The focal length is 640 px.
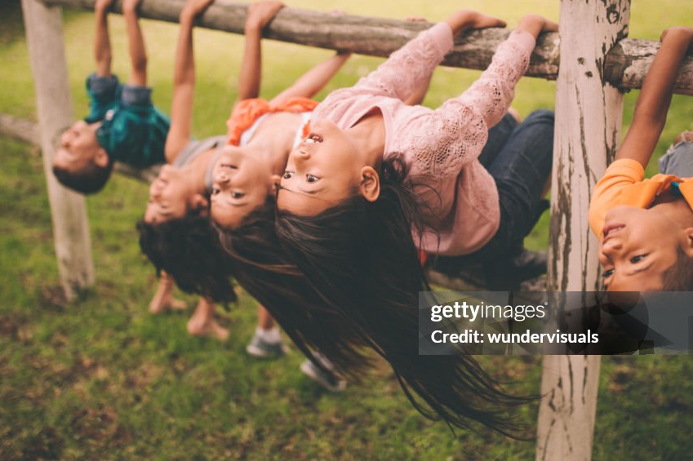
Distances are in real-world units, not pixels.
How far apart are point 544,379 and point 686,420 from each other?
0.94 meters

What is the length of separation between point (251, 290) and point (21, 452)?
132 centimetres

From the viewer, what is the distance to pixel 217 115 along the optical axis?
5702 mm

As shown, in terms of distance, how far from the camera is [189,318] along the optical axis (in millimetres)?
3475

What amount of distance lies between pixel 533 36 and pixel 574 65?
0.21 metres

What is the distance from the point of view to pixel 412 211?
1906 millimetres

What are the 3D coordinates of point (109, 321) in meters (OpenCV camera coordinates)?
(-1.29, 0.49, 3.49)

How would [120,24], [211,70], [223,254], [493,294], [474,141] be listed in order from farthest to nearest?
1. [120,24]
2. [211,70]
3. [223,254]
4. [493,294]
5. [474,141]

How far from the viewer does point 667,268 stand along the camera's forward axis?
1.43 m

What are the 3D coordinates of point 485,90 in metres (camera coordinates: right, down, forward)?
(0.39, -0.40, 1.83)

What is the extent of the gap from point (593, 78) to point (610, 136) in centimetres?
17

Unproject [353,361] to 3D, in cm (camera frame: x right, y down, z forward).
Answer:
(3, 47, 228)

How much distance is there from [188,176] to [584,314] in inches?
66.1

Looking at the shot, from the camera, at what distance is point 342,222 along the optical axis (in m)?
1.87

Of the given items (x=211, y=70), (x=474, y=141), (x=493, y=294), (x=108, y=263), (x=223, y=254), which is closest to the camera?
(x=474, y=141)

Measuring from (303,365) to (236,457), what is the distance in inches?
21.9

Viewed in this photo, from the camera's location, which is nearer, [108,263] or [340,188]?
[340,188]

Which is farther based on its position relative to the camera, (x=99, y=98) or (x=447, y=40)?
(x=99, y=98)

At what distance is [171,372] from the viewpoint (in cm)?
312

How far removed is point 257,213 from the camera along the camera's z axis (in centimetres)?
216

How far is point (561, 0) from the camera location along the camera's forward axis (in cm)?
179

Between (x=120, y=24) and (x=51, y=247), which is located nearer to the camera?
(x=51, y=247)

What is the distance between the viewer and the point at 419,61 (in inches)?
82.6
